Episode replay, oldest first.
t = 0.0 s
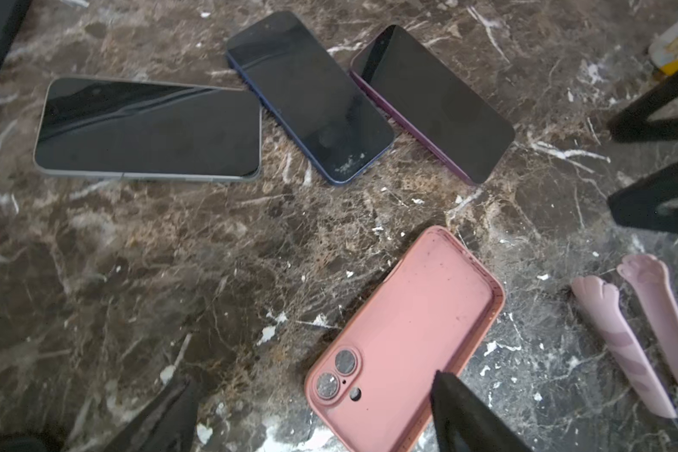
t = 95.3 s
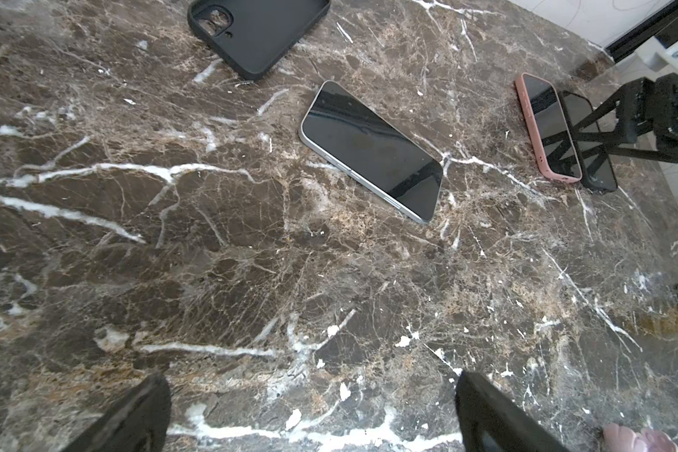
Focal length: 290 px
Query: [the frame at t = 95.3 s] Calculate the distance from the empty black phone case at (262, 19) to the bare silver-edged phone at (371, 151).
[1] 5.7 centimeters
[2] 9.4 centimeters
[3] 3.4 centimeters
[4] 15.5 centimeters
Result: 4
